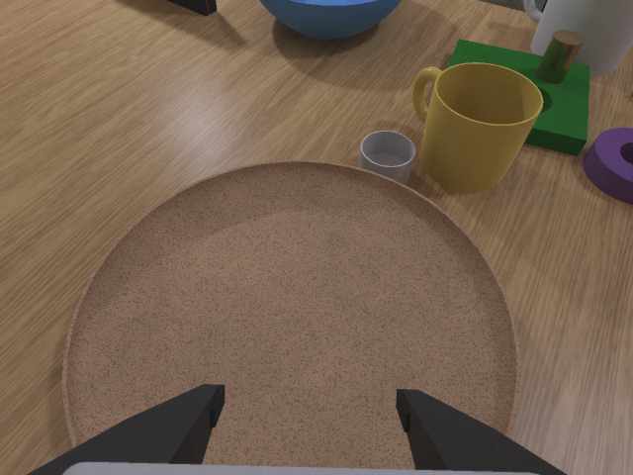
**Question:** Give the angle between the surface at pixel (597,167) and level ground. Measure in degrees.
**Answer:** About 90 deg.

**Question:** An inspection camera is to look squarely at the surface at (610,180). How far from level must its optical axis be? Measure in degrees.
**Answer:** About 0 deg.

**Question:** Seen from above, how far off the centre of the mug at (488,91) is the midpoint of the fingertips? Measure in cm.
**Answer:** About 24.5 cm.

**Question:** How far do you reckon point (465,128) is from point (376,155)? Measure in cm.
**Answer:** About 8.1 cm.

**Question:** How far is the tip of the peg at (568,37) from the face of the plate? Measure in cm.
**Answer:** About 3.7 cm.

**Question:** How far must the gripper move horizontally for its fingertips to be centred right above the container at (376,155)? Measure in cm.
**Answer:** About 20.8 cm.

